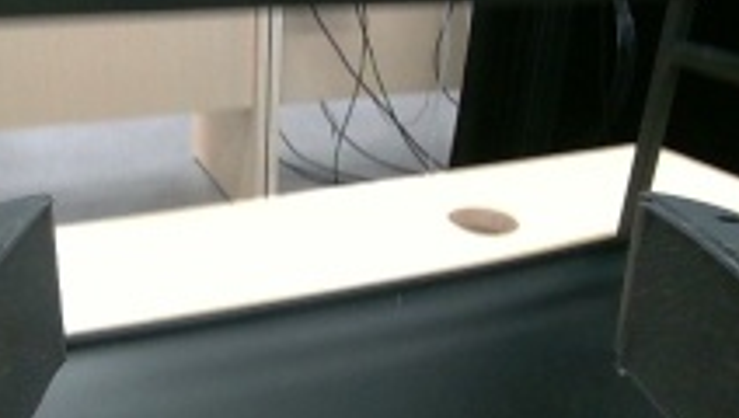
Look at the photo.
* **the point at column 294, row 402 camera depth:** 1 foot
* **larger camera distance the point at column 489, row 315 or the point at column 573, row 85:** the point at column 573, row 85
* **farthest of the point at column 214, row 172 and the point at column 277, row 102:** the point at column 214, row 172
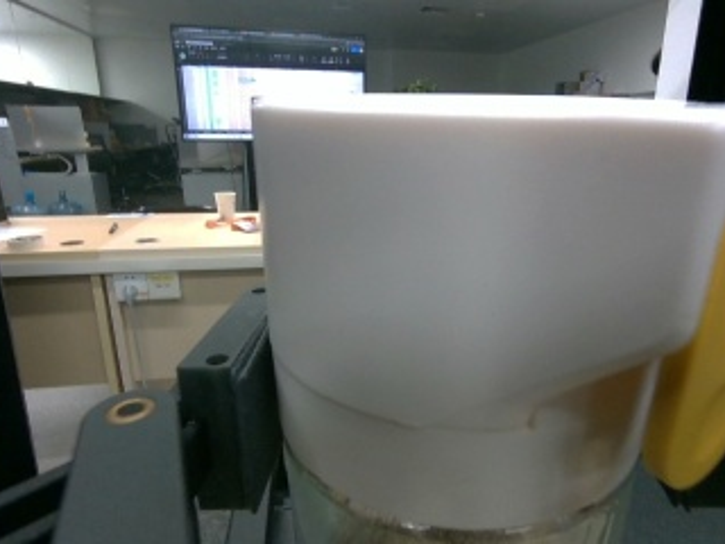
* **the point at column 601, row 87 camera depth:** 13 feet
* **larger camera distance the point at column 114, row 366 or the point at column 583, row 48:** the point at column 583, row 48
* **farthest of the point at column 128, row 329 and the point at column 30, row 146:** the point at column 30, row 146
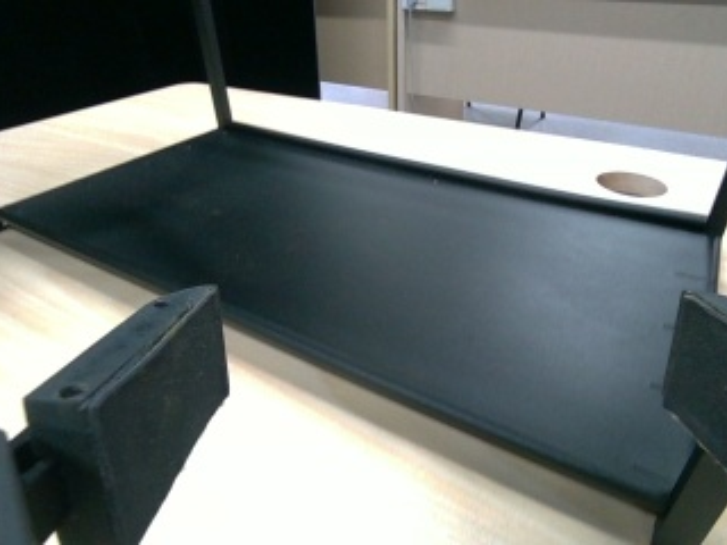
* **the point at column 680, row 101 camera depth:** 4 feet
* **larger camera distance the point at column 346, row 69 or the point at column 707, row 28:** the point at column 346, row 69
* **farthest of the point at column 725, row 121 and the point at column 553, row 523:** the point at column 725, row 121
